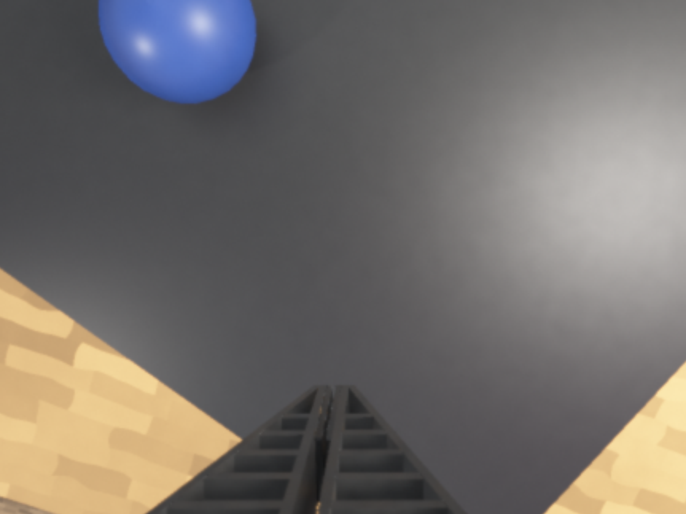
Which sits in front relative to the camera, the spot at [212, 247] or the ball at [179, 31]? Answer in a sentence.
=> Looking at the spot at [212, 247] and the ball at [179, 31], the camera sits closer to the ball at [179, 31].
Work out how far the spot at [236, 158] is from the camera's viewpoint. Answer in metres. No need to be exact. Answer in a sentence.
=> The distance from the camera to the spot at [236, 158] is 0.28 m.
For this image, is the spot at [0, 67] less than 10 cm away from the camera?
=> No.
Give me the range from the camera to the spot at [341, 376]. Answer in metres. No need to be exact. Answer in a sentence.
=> The distance between the lens and the spot at [341, 376] is 0.30 m.
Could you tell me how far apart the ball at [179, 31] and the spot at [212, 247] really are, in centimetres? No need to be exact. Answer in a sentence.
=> Measured point to point, the ball at [179, 31] and the spot at [212, 247] are 11 cm apart.
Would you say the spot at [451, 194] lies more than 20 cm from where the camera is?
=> Yes.
